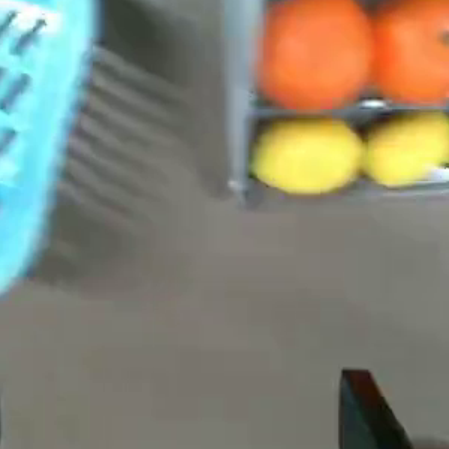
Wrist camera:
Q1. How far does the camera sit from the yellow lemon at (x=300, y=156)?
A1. 44.3 cm.

